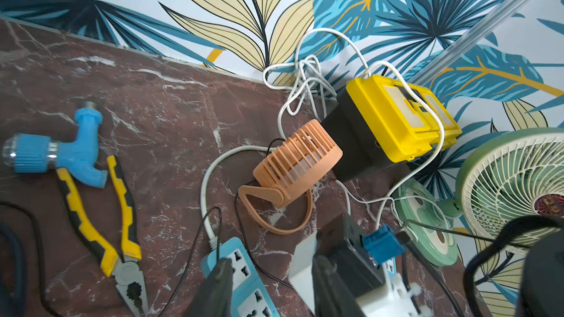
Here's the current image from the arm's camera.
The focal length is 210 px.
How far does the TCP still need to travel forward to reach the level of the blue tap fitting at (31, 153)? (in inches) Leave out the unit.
4.9

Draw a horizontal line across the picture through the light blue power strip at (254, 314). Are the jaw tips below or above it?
Above

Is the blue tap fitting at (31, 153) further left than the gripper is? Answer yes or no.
Yes

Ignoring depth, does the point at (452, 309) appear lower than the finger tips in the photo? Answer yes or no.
Yes

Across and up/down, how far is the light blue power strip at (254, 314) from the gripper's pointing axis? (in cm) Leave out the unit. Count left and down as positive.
[1.9, 18.6]

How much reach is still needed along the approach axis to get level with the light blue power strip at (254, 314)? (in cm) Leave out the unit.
7.4

